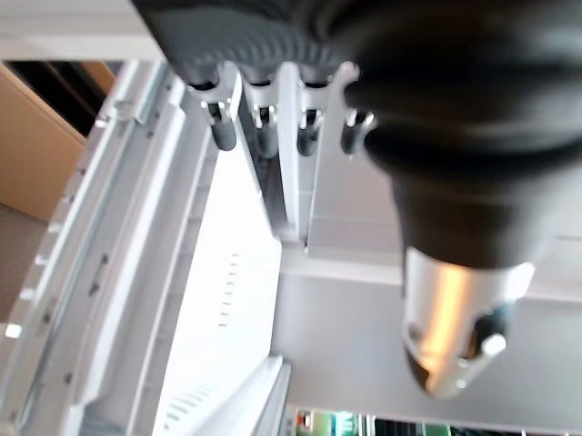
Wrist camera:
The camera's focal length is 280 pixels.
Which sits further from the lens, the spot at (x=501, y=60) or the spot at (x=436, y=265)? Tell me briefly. My answer is the spot at (x=436, y=265).
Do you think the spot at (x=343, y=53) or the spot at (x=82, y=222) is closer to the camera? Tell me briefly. The closer one is the spot at (x=343, y=53).
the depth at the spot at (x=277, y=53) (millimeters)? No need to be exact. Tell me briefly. I'd estimate 75 mm.
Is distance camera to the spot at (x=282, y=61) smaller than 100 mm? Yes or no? Yes
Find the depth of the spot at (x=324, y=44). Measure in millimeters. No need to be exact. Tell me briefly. 66 mm.
